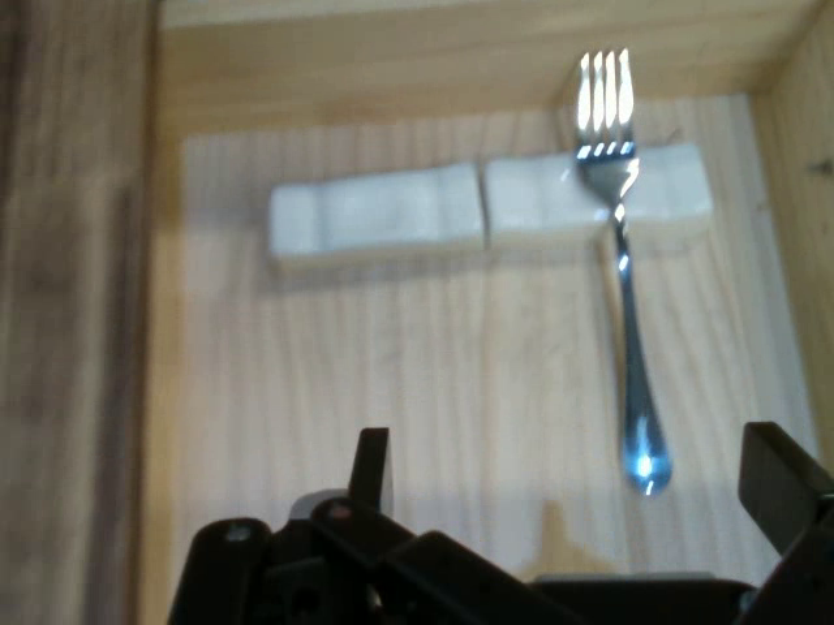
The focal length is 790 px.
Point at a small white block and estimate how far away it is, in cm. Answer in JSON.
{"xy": [381, 215], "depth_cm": 38.6}
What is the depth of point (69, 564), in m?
0.26
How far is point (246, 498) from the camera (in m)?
0.37
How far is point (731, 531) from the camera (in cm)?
35.3
